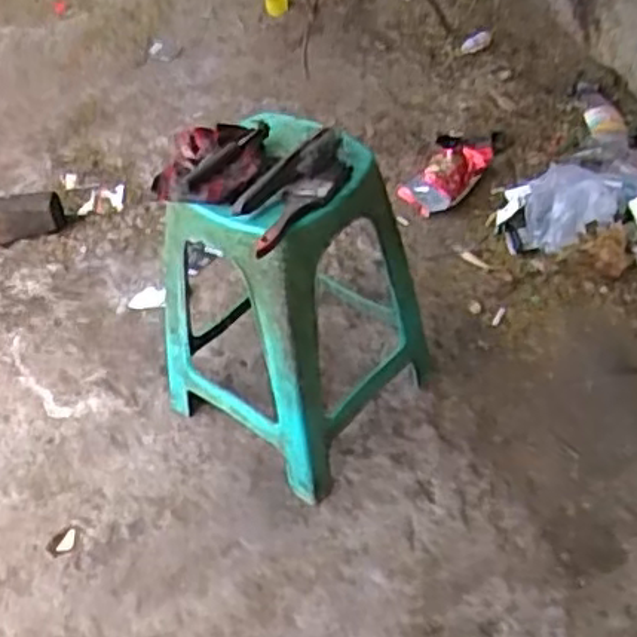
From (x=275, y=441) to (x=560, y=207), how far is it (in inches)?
27.55

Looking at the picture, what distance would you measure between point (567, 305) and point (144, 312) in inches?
30.82

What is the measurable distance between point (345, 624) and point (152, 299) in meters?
0.737

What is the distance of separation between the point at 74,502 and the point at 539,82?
1.406 m

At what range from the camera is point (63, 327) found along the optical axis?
5.373 feet

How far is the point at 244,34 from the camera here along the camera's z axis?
7.710 feet

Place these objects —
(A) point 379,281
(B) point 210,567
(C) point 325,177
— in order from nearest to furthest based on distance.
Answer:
(C) point 325,177, (B) point 210,567, (A) point 379,281

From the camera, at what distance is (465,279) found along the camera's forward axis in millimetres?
1611

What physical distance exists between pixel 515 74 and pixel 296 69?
1.906ft

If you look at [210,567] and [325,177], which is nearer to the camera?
[325,177]

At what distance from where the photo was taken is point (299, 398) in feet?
3.899

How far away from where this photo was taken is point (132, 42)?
2267 millimetres

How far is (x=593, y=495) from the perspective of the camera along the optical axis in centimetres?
130.8

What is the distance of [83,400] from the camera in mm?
1515

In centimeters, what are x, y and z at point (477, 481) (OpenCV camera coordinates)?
(24.1, 24.7, 132.3)

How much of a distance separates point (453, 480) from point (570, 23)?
4.156 feet

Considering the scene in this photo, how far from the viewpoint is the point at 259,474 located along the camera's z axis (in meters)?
1.364

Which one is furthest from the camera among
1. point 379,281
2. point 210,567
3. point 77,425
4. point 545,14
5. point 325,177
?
point 545,14

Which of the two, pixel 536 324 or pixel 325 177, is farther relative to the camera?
pixel 536 324

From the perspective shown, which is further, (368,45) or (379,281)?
(368,45)

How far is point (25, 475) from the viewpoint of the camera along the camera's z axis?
4.622 ft

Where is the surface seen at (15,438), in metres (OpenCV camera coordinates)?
(-0.508, 0.202, 1.468)

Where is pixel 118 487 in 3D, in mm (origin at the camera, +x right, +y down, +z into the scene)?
(-315, 266, 1376)
